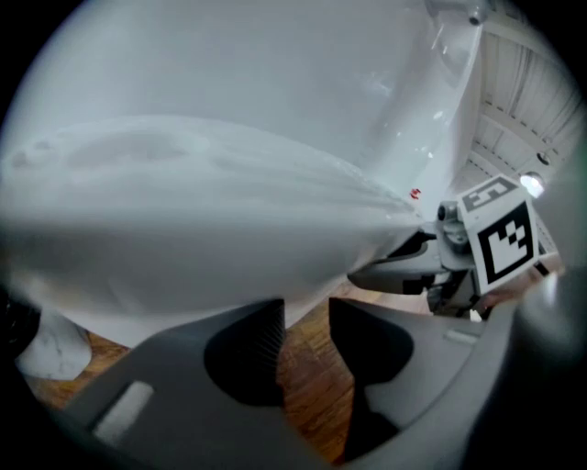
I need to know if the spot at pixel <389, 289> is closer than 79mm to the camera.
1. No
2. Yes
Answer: 1
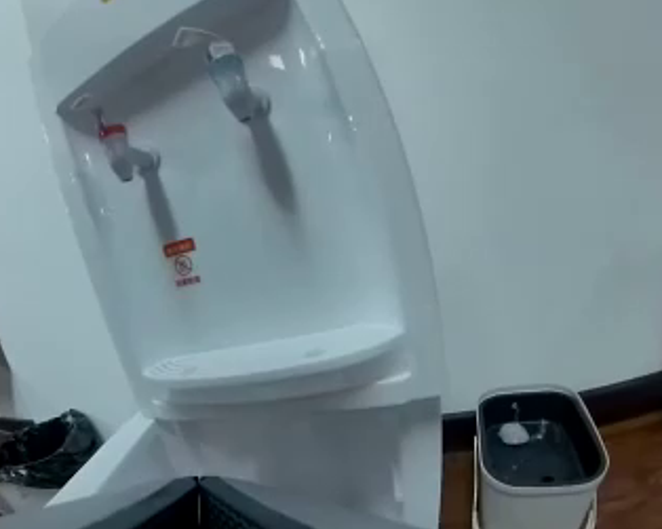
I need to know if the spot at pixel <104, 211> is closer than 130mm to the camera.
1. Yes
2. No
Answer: 2
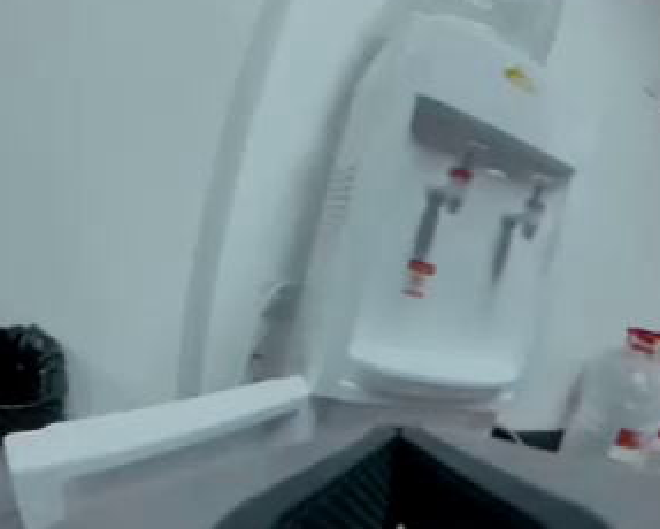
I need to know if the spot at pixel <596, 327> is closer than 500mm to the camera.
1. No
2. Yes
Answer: 1
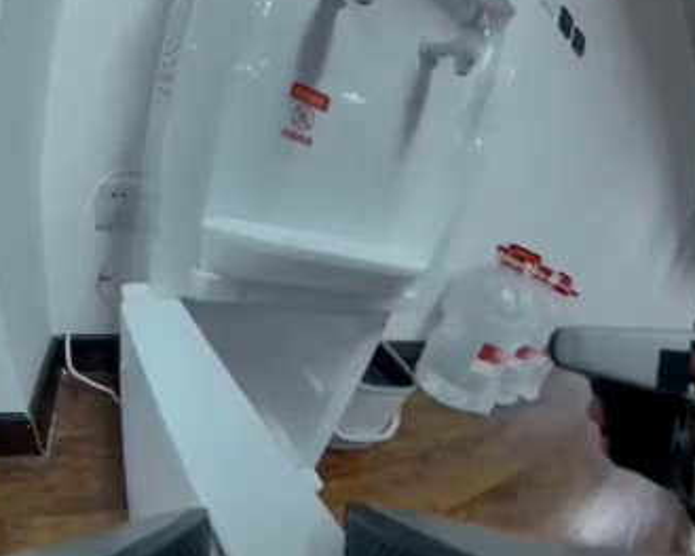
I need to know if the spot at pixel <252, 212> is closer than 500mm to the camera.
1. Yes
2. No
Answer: 1
